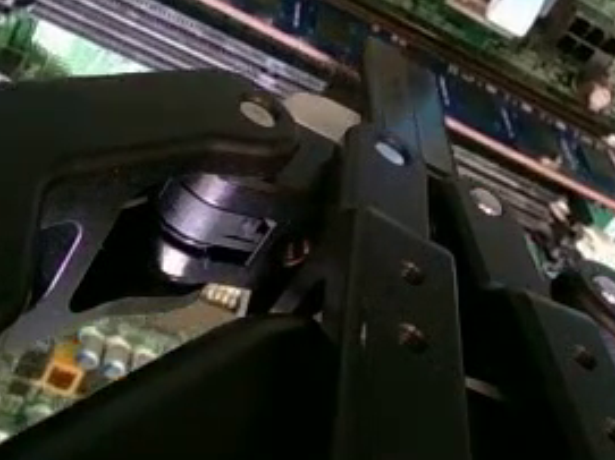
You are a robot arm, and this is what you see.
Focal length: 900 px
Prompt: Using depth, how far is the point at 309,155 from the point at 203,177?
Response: ~19 millimetres

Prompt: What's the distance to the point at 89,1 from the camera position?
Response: ~182 millimetres

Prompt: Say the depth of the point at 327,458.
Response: ~68 millimetres

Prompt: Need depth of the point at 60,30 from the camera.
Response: ~190 millimetres

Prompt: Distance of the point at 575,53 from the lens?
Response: ~184 millimetres

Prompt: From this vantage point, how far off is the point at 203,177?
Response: ~105 millimetres

